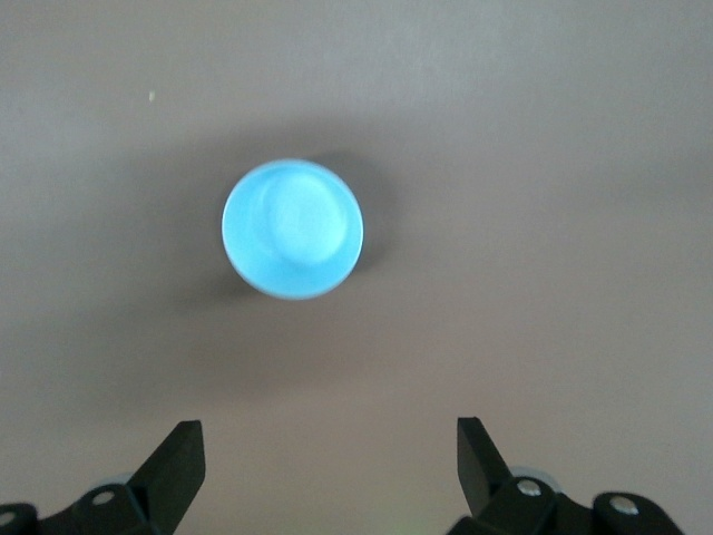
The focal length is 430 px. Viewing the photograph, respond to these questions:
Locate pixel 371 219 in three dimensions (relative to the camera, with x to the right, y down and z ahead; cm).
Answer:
(1.1, -4.7, 40.6)

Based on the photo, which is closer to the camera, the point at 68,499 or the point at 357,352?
the point at 357,352

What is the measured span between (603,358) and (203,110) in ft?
1.551

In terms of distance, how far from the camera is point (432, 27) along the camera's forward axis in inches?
13.68

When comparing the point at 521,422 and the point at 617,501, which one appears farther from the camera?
the point at 521,422

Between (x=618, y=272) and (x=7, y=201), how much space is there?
23.14 inches

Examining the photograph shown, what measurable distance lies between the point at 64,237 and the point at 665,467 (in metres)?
0.723

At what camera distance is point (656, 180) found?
395 mm

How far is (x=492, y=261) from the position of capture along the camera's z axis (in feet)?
1.387

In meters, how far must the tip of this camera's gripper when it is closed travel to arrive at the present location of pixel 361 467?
0.397

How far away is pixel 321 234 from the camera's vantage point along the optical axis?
40.9cm

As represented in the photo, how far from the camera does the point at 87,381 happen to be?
0.466 metres

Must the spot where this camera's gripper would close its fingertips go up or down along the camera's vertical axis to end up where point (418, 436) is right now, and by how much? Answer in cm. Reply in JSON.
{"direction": "down", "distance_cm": 13.5}

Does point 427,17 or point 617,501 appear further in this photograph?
point 427,17

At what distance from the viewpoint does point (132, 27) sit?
0.343m

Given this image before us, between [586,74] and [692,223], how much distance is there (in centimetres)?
18.3

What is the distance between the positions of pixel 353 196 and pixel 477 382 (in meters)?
0.254

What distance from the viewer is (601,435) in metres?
0.506

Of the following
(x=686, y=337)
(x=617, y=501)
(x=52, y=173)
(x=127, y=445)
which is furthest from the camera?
(x=127, y=445)

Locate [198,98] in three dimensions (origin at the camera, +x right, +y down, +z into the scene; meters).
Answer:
(-0.136, -0.145, 0.364)

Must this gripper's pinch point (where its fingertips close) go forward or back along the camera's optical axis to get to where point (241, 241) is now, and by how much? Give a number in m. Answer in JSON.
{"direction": "forward", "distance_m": 0.224}

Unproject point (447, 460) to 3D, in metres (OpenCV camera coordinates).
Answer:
(0.106, 0.230, 0.516)

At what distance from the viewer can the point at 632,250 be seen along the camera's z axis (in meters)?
0.420

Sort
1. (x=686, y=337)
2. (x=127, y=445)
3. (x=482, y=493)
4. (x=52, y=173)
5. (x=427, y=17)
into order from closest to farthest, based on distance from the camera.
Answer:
(x=482, y=493) → (x=427, y=17) → (x=52, y=173) → (x=686, y=337) → (x=127, y=445)

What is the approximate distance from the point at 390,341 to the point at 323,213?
153 mm

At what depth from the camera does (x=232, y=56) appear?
13.88 inches

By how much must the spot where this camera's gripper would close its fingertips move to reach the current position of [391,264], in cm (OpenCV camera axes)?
(4.2, -6.4, 25.9)
